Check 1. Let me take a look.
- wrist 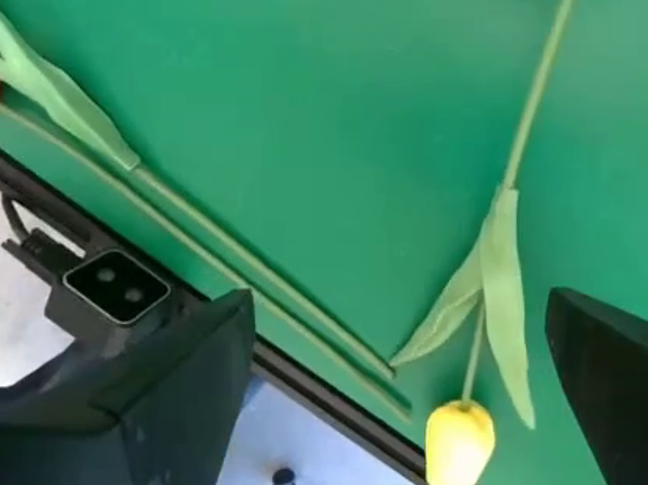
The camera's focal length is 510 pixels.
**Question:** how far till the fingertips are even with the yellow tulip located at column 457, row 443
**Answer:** 11 centimetres

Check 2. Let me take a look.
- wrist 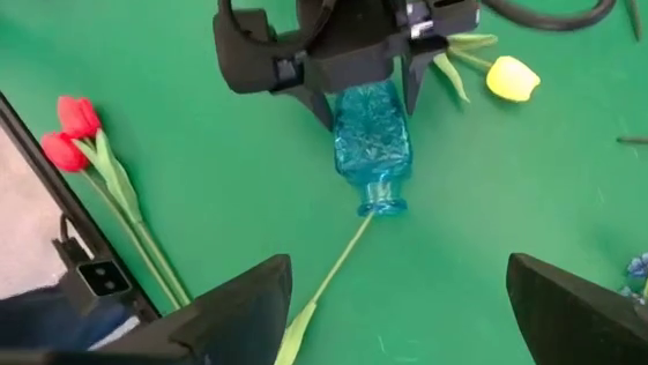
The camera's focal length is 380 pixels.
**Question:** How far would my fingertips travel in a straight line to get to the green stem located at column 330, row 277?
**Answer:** 29 centimetres

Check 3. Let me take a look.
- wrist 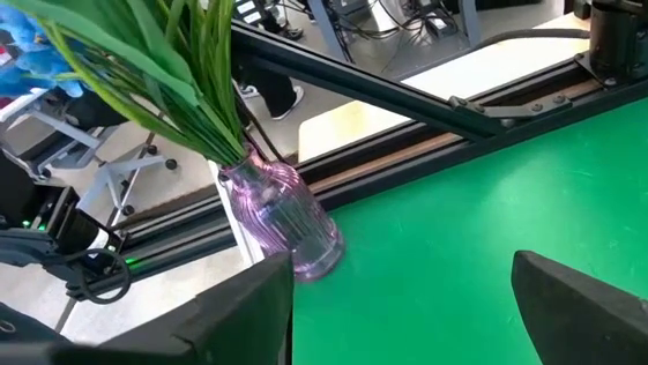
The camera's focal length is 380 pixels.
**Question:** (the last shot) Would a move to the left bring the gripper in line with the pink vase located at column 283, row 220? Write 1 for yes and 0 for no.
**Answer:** 1

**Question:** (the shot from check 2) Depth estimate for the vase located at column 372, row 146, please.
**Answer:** 35 centimetres

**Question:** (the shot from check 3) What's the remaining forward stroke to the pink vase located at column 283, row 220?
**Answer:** 18 centimetres

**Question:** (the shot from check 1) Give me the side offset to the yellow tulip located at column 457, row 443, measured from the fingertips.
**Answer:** 4 centimetres right

